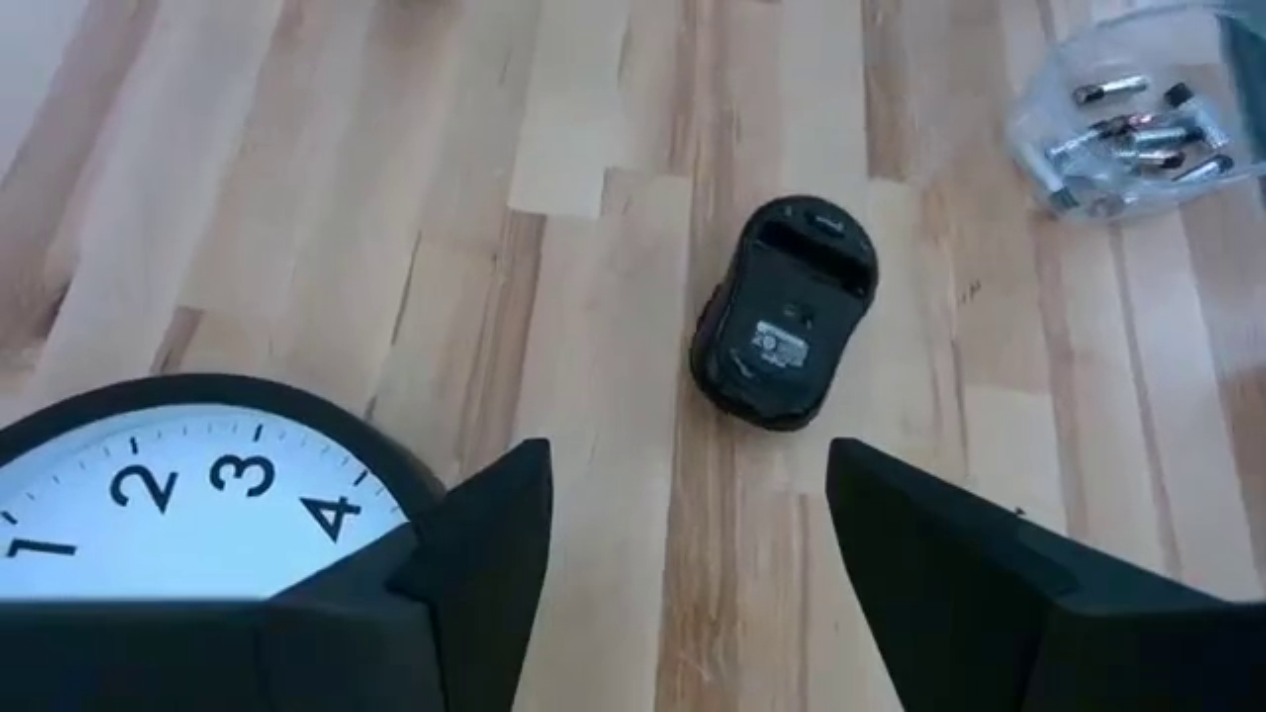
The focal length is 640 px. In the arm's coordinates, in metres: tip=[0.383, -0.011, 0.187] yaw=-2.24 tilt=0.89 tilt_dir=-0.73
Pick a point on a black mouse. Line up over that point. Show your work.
Black mouse: pixel (784, 307)
Going straight down, the gripper lands at: (631, 629)
Offset right in the picture ≈ 0.059 m
Offset up in the picture ≈ 0.118 m
Picture right, in the arm's axes = (cos(yaw), sin(yaw)) = (cos(-2.24), sin(-2.24)) = (-0.620, -0.784)
Picture up, in the arm's axes = (-sin(yaw), cos(yaw)) = (0.784, -0.620)
Move = offset right * picture right + offset up * picture up = 0.059 * (-0.620, -0.784) + 0.118 * (0.784, -0.620) = (0.056, -0.119) m
Target = tip + move = (0.383, -0.011) + (0.056, -0.119) = (0.439, -0.130) m
Length of the move = sqrt(0.056^2 + (-0.119)^2) = 0.132 m
Lined up already (within 0.02 m)? 0.132 >= 0.02, so no
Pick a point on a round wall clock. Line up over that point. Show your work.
Round wall clock: pixel (179, 493)
Going straight down, the gripper lands at: (631, 629)
Offset right in the picture ≈ -0.168 m
Offset up in the picture ≈ 0.038 m
Picture right, in the arm's axes = (cos(yaw), sin(yaw)) = (cos(-2.24), sin(-2.24)) = (-0.620, -0.784)
Picture up, in the arm's axes = (-sin(yaw), cos(yaw)) = (0.784, -0.620)
Move = offset right * picture right + offset up * picture up = -0.168 * (-0.620, -0.784) + 0.038 * (0.784, -0.620) = (0.134, 0.108) m
Target = tip + move = (0.383, -0.011) + (0.134, 0.108) = (0.517, 0.097) m
Length of the move = sqrt(0.134^2 + 0.108^2) = 0.172 m
Lined up already (within 0.02 m)? 0.172 >= 0.02, so no
